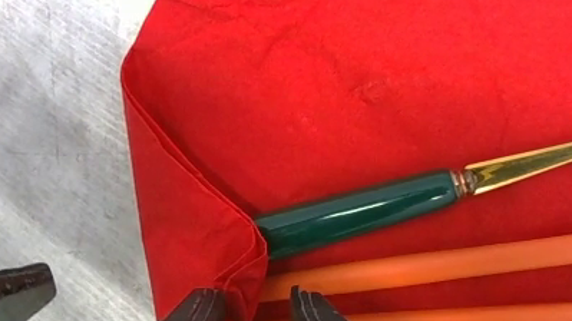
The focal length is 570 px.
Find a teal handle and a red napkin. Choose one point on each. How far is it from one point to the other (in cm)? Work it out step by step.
Teal handle: at (293, 231), depth ≈ 15.7 cm
Red napkin: at (347, 35), depth ≈ 15.1 cm
Difference in the image plane ≈ 5.5 cm
Depth difference = 15.7 − 15.1 = 0.6 cm
Total distance = √(difference in the image plane² + depth difference²) = √(5.5² + 0.6²) = 5.5 cm
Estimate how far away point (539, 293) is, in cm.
14.8
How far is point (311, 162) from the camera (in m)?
0.160
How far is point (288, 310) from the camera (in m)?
0.165
